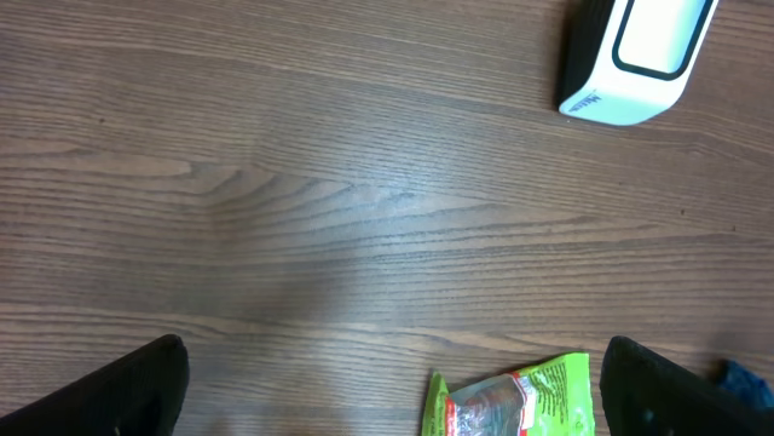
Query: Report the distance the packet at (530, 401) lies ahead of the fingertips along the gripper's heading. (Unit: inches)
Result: 6.8
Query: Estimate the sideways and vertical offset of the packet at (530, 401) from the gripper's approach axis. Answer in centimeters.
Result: right by 12.7, then down by 22.8
